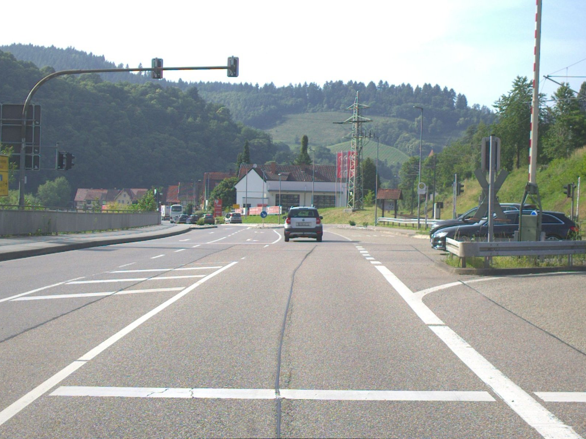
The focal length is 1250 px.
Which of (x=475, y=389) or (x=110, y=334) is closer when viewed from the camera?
(x=475, y=389)

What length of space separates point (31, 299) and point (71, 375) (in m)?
8.50

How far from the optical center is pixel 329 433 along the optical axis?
823 cm

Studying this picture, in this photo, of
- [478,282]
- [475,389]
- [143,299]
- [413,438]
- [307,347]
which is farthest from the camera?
[478,282]

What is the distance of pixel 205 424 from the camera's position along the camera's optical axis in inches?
334

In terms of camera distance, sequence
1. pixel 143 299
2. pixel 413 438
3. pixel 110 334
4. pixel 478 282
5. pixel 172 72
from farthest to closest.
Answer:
pixel 172 72 > pixel 478 282 > pixel 143 299 > pixel 110 334 > pixel 413 438

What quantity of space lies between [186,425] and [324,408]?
1236 millimetres

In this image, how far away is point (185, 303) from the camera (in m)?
18.6

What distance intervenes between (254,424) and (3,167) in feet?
120

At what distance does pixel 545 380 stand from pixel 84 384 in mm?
3934

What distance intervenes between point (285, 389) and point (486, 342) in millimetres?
4095

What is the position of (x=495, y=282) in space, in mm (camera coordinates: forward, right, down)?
(24131, 3888, 1205)

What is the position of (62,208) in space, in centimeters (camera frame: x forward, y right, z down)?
(5344, -982, -47)

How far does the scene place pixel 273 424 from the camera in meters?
8.59

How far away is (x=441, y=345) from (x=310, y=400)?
4.01 meters

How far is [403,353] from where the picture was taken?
12668 millimetres

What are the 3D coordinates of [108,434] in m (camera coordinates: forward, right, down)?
(8.04, -1.18, 1.37)

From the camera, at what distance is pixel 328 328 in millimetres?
15197

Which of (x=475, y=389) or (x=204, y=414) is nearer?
(x=204, y=414)

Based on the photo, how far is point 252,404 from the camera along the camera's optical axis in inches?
370

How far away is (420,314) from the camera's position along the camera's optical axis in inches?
677

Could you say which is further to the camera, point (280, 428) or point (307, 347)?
point (307, 347)

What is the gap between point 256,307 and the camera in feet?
59.7
